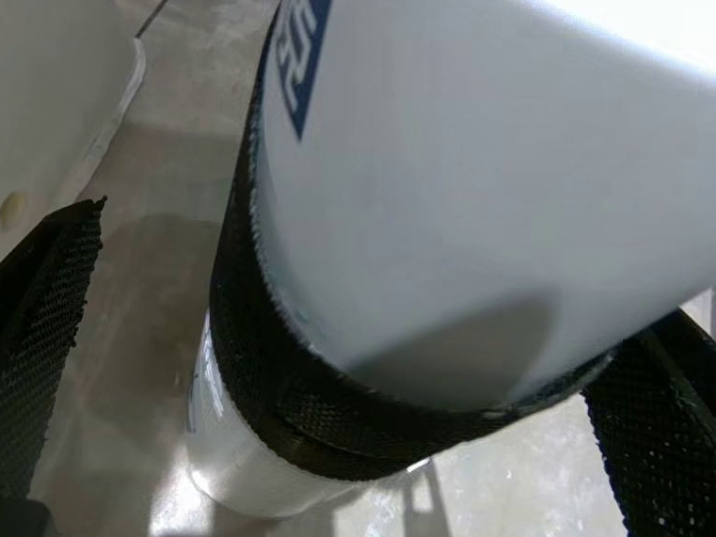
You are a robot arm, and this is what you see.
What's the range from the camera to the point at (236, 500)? Approx. 18.0 cm.
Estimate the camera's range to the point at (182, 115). Approx. 27.6 cm.
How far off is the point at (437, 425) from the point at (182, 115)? Approx. 23.7 cm.
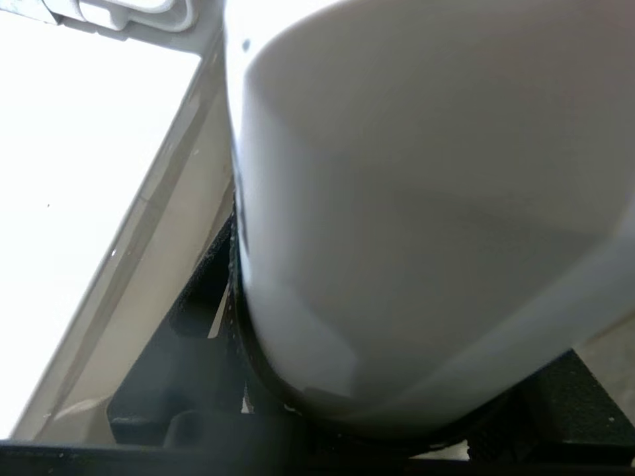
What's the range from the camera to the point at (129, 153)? Approx. 24.0 cm.
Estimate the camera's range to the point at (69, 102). Approx. 24.1 cm.
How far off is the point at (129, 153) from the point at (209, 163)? Approx. 29.8 cm.
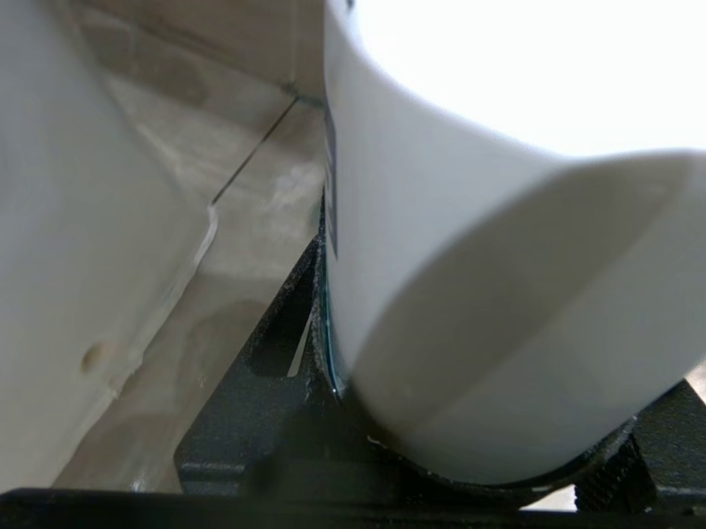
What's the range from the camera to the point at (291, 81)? Approx. 42.8 cm.
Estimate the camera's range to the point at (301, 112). Approx. 43.5 cm.
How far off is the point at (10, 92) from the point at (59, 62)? Approx. 2.4 cm.
